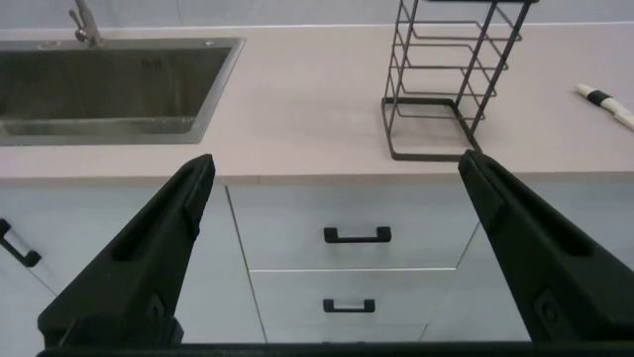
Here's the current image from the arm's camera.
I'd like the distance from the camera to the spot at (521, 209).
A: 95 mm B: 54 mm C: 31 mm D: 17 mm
A
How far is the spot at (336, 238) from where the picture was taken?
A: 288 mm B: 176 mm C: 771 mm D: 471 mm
D
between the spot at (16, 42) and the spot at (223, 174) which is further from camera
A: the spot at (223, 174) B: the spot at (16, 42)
B
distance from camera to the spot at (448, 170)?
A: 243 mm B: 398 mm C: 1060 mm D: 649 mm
B
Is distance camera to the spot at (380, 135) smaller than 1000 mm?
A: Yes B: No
A
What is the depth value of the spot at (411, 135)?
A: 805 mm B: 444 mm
B
